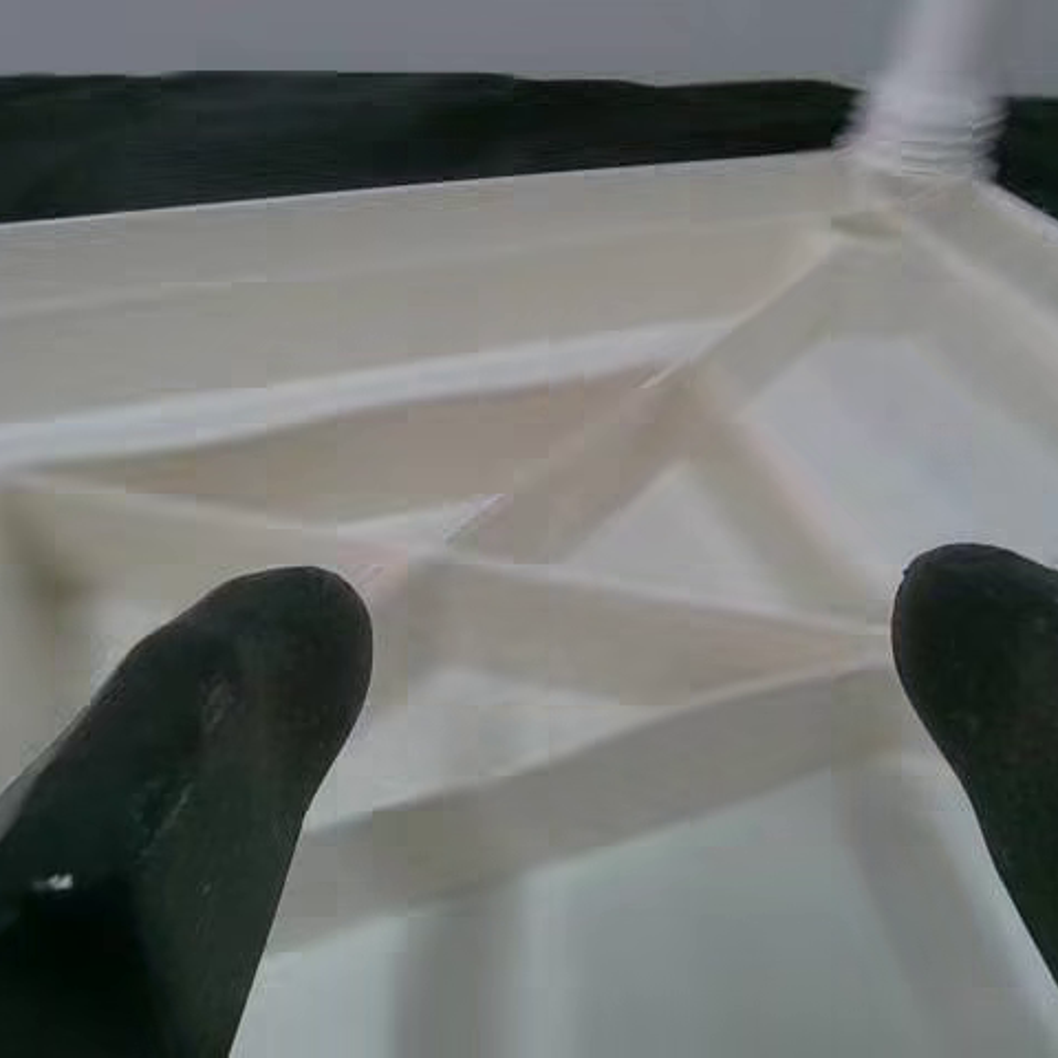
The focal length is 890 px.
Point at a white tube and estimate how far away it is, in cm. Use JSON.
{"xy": [929, 120], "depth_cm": 30.7}
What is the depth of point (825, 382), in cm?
27.0
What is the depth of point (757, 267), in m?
0.279
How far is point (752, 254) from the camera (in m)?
0.281
